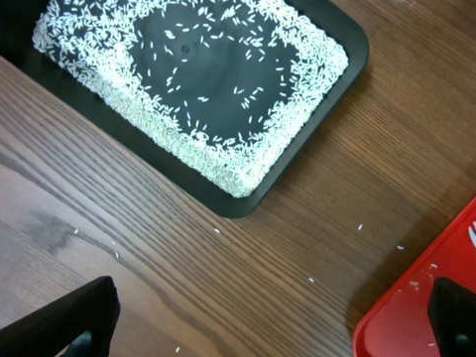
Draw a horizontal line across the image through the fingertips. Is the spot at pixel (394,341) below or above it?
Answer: below
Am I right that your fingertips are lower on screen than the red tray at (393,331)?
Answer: no
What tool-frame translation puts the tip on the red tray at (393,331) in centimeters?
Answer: 12.0 centimetres right, 21.1 centimetres down and 15.4 centimetres forward
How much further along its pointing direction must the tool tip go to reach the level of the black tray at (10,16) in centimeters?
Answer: 23.2 centimetres
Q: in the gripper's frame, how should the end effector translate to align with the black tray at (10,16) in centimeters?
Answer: 22.5 centimetres left and 7.7 centimetres up
